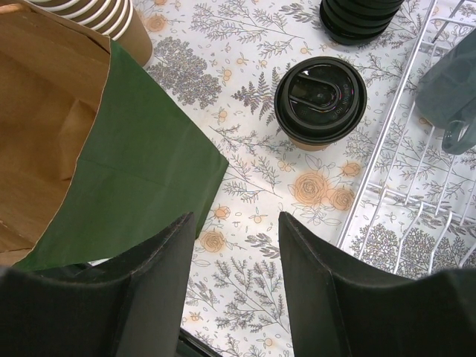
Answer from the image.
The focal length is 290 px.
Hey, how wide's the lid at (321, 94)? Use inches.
3.4 inches wide.
